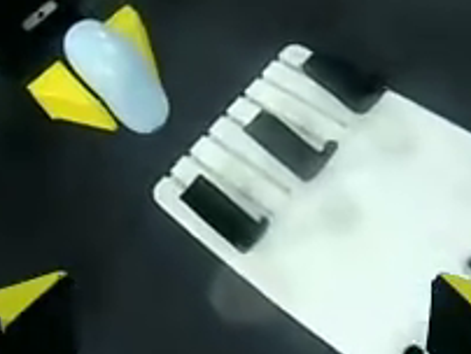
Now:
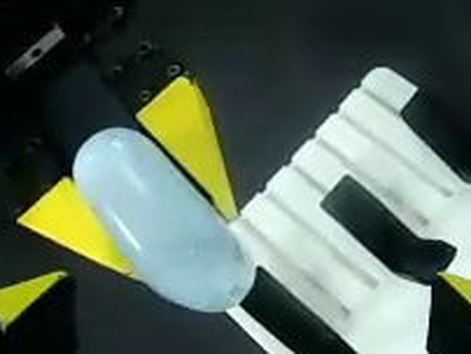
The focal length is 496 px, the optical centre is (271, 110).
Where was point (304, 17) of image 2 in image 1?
[239, 19]
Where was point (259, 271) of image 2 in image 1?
[199, 176]
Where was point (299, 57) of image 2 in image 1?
[235, 46]
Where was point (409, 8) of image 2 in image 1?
[319, 5]
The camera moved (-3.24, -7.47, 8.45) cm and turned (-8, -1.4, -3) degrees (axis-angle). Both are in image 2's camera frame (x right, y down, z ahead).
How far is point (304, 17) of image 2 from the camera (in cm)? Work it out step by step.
Same point in image 1: (239, 19)
Lens distortion: small
Corrected for the turn = (239, 19) rotated by (8, 1.4, 3) degrees = (257, -56)
Shift in y = -56 - 17 = -73 px
Pixels from centre = -56 - 110 = -166 px
Depth = (focal length * move down - pixels from centre * move ahead) / shift = (496 * (-7.47) - (-166) * 8.45) / (-73) = (-3705.12 - (-1402.7)) / (-73) = -2302.42 / (-73) = 31.5 cm
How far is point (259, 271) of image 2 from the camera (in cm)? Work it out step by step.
Same point in image 1: (199, 176)
Lens distortion: too large to triangulate
Depth by eye ≈ 21.5 cm
